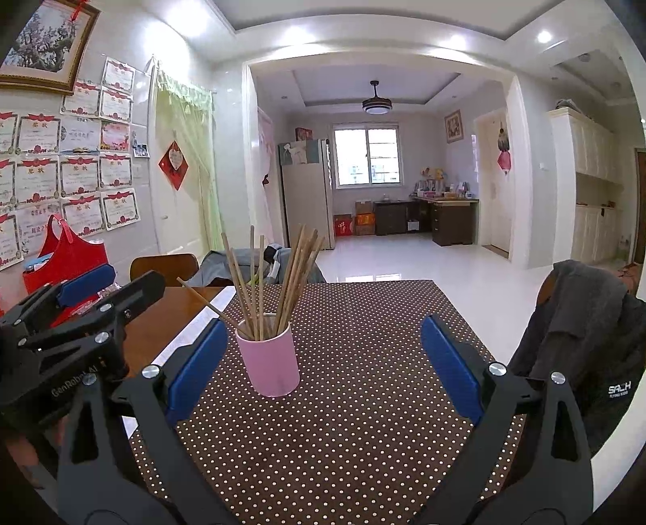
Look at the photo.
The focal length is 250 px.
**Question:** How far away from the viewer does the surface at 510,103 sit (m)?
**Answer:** 1.894 meters

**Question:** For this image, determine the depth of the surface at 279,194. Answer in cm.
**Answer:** 354.7 centimeters

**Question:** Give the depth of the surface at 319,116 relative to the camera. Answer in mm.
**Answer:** 4334 millimeters

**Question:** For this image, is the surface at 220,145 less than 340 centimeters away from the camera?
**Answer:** Yes

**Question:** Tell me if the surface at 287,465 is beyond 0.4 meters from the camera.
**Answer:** No

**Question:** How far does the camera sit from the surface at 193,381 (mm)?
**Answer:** 74 millimeters

